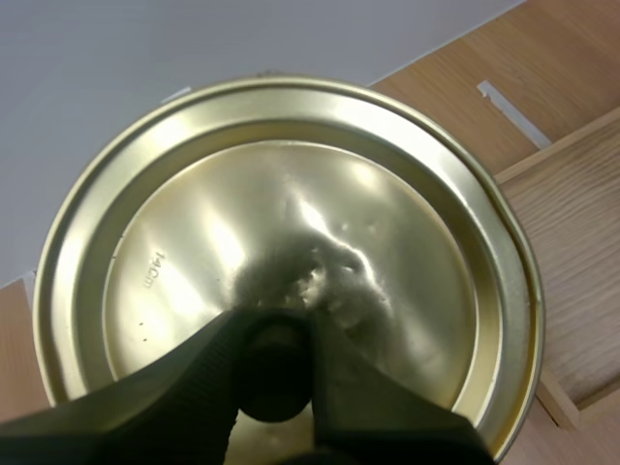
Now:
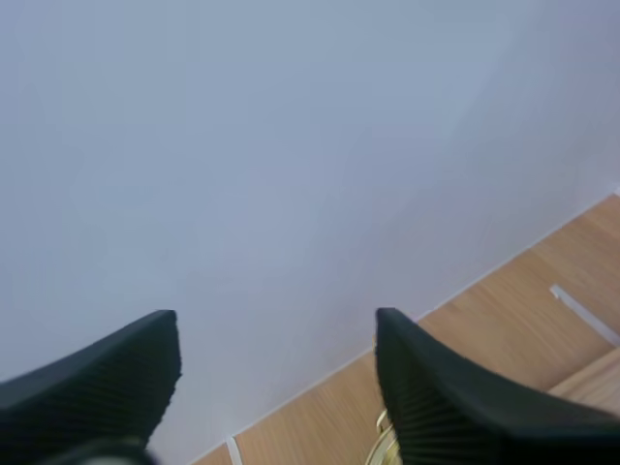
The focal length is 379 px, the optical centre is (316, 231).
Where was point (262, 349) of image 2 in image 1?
[20, 103]
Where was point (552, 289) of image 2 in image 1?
[481, 86]
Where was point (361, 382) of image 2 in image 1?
hidden
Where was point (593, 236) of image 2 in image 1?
[541, 26]
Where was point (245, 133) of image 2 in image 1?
out of view
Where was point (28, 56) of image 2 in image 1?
out of view
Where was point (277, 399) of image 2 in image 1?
hidden
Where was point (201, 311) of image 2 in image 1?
out of view
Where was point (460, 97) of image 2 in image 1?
out of view
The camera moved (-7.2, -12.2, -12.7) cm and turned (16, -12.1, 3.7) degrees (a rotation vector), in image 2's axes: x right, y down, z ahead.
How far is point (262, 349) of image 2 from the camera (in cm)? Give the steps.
Same point in image 1: (20, 103)
Lens distortion: small
Corrected for the turn = (20, 103) rotated by (-16, 12.1, -3.7) degrees = (138, 236)
Parallax in x = 138 − 262 = -124 px
Pixels from centre = 138 − 316 = -178 px
Depth = (focal length × move right − pixels from centre × move ahead) / parallax = (379 × (-7.2) − (-178) × (-12.7)) / (-124) = (-2728.8 − 2260.6) / (-124) = -4989.4 / (-124) = 40.2 cm
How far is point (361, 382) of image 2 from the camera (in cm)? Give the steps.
Same point in image 1: hidden, so can't triangulate
Estimated depth ≈ 48.0 cm
